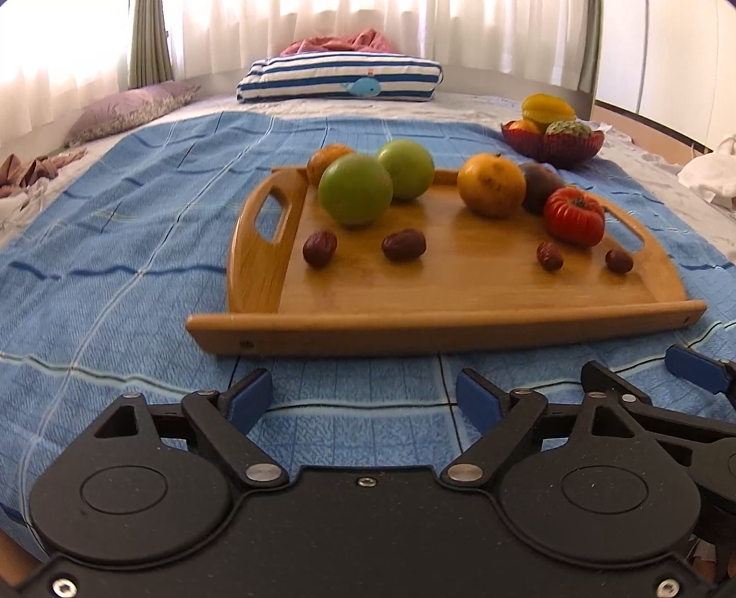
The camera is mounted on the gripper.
**Depth of pixel (138, 334) from the viewer?**
By my estimate, pixel (138, 334) is 0.171 metres from the camera.

**Okay, pixel (190, 152) versus pixel (271, 401): which one's closer to the camera?**
Of pixel (190, 152) and pixel (271, 401), the camera is closer to pixel (271, 401).

**i need the depth for pixel (375, 498)**
In this image, the depth of pixel (375, 498) is roughly 0.054 metres.

**What's the depth to pixel (548, 333)?**
From the lens, pixel (548, 333) is about 0.172 metres away.

